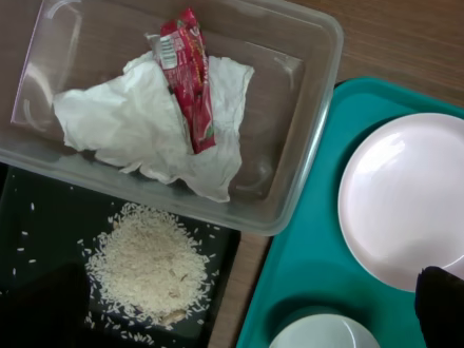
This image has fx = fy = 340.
[request] does the gripper need to shift left to line up with the black tray at [15, 201]
Answer yes or no.
[reply] Yes.
[request] What's the forward offset of the white plate at [427, 195] from the fingertips along the tool axis in cm? Just the number.
[reply] 24.6
[request] How far does the camera sit from the black tray at [15, 201] in cm? Just the number.
[reply] 36.6
